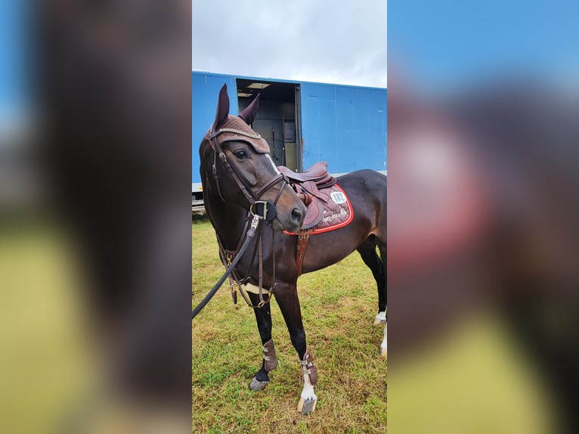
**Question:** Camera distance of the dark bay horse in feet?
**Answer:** Roughly 6.9 ft.

